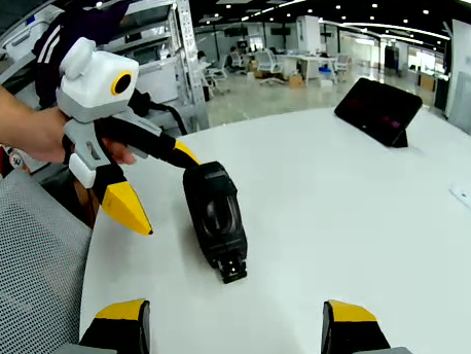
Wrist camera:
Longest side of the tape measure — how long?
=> Roughly 0.121 metres at its longest.
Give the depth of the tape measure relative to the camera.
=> 0.195 metres, roughly.
